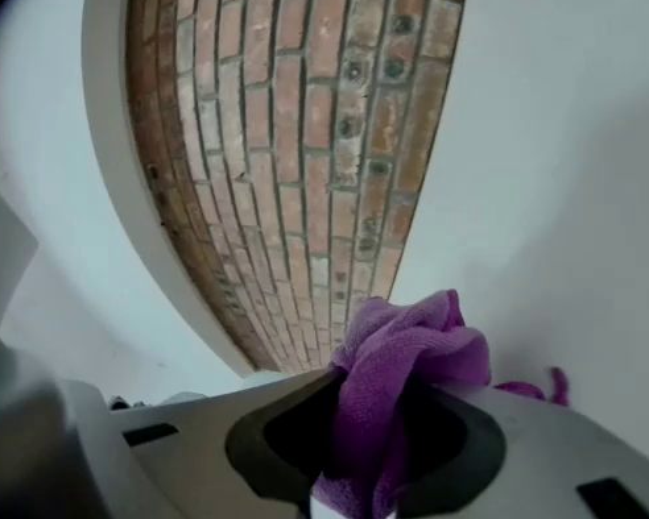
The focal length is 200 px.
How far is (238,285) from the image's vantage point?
26.63 inches

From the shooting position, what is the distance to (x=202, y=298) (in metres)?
0.763

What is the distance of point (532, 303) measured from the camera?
95 mm

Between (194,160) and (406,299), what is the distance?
1.898 ft

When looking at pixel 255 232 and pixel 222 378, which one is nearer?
pixel 255 232

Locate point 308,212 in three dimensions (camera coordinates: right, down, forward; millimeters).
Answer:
(-38, -103, 443)

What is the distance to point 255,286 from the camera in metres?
0.659

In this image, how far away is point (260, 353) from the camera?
1.059 m

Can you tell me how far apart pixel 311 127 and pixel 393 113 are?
5.65 inches

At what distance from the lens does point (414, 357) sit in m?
0.069

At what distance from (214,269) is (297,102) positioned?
55.5 cm

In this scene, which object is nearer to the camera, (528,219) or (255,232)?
(528,219)

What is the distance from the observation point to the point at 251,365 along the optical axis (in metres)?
1.127

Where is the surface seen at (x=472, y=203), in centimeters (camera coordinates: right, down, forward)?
(16.4, -6.7, 18.2)

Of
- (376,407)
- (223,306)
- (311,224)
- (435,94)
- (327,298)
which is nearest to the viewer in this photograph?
(376,407)

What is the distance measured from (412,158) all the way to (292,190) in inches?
9.73

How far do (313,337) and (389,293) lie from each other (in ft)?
1.394

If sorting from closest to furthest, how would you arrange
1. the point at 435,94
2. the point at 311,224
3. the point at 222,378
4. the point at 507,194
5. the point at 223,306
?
the point at 507,194 < the point at 435,94 < the point at 311,224 < the point at 223,306 < the point at 222,378

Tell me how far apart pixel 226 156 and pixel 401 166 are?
1.189 ft

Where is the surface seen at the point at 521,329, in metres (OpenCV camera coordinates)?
(0.149, 0.054, 0.101)

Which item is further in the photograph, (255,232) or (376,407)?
(255,232)

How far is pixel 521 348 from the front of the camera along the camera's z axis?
9.8 cm

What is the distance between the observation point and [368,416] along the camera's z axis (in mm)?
70
